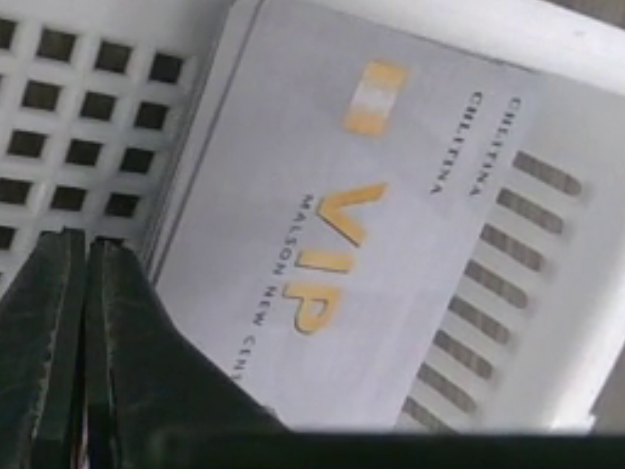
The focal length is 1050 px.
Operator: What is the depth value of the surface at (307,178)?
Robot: About 0.168 m.
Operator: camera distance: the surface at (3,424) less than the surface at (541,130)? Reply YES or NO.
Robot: YES.
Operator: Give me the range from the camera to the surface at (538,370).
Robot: About 0.195 m.
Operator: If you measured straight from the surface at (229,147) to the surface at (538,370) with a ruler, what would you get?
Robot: About 0.072 m.
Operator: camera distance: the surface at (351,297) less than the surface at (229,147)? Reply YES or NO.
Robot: NO.
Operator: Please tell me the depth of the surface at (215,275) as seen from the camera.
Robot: About 0.167 m.
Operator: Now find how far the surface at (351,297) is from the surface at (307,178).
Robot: About 0.026 m.
